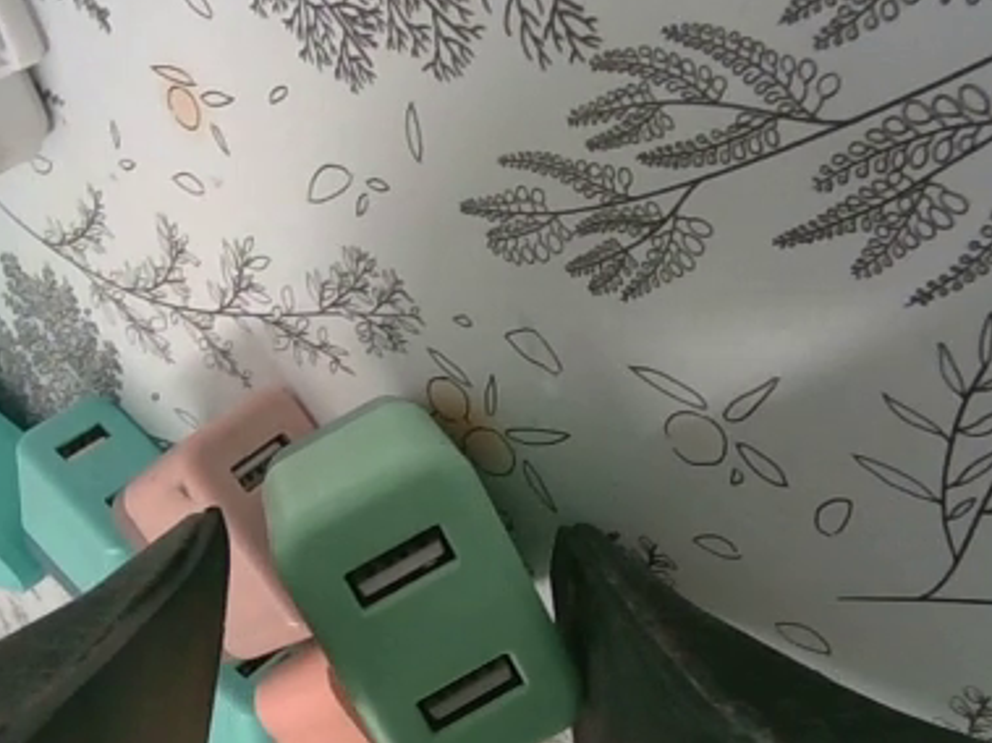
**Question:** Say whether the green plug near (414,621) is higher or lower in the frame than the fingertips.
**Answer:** lower

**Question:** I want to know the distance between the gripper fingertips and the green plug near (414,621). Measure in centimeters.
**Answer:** 1.8 centimeters

